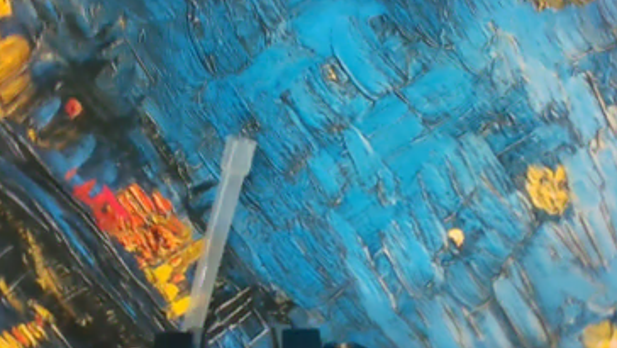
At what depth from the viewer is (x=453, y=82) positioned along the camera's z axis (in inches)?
14.25

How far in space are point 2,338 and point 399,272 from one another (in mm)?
199

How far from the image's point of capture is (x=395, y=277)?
14.80 inches

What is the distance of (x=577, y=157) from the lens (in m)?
0.369

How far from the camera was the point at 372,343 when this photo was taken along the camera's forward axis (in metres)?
0.382

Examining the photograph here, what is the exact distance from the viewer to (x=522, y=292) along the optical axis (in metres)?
0.379

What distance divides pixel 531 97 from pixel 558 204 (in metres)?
0.052

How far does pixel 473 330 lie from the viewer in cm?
38.2

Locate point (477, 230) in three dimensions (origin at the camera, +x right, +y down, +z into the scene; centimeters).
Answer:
(7.9, 2.6, 37.2)

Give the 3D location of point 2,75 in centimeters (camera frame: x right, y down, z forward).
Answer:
(-14.7, -4.7, 35.7)

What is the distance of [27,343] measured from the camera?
1.245ft

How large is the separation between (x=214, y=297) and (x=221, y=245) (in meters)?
0.027

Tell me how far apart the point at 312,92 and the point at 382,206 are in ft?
0.210

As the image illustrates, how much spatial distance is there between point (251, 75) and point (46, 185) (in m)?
0.114

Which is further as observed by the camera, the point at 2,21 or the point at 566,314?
the point at 566,314

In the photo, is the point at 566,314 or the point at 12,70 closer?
the point at 12,70

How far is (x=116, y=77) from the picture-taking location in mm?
358

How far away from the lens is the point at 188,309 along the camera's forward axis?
0.378 meters

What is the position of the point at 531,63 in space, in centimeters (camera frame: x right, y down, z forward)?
(10.3, -5.1, 36.1)

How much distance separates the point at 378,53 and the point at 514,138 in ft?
0.245
